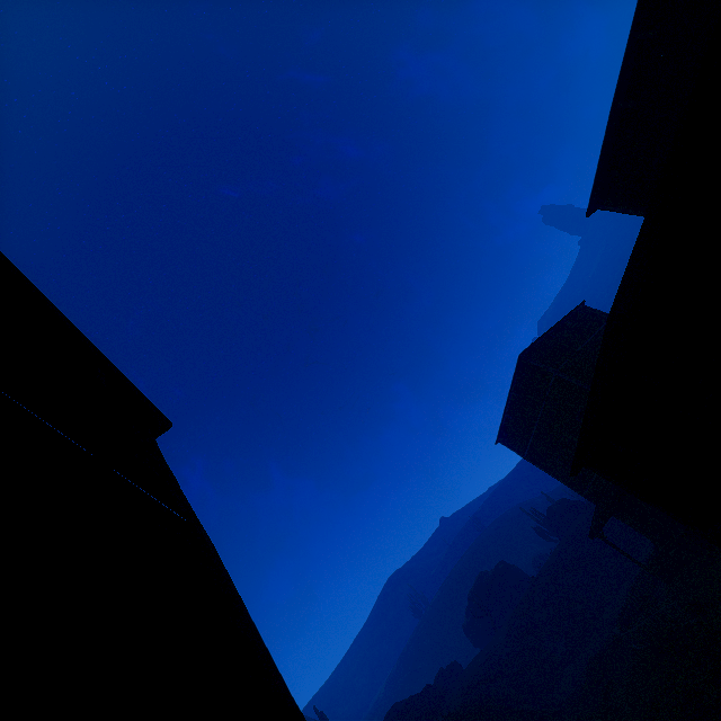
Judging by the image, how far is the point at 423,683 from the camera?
2446 inches

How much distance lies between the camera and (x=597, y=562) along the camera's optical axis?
33.9 metres

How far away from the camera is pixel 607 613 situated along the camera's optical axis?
95.5ft

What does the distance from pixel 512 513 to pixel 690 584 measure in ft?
205

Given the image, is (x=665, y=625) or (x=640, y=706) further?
(x=665, y=625)

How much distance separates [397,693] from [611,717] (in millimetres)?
67949

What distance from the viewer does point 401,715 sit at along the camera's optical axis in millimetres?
34531

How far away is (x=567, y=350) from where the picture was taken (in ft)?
71.1

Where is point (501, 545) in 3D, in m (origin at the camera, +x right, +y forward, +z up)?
(26.01, 66.31, -34.09)

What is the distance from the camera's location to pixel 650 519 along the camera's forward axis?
20047mm

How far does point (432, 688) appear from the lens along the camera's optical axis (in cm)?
3669

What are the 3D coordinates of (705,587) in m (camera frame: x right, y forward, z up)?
(14.32, 14.95, -9.42)

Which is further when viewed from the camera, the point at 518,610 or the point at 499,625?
the point at 499,625

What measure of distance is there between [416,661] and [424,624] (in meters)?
5.84

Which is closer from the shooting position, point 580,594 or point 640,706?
point 640,706

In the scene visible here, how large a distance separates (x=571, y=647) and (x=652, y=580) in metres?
12.1

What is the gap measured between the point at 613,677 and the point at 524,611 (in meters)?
19.3

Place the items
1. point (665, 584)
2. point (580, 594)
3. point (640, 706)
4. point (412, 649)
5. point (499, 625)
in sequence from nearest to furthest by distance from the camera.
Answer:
point (640, 706) < point (665, 584) < point (580, 594) < point (499, 625) < point (412, 649)

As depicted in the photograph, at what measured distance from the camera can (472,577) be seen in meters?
65.3

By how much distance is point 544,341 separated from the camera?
22.5 metres

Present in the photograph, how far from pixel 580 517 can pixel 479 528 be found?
44666mm

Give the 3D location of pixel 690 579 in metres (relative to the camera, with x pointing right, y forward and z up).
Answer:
(14.94, 16.34, -9.93)

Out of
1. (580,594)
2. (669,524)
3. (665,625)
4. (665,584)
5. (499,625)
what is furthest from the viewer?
(499,625)
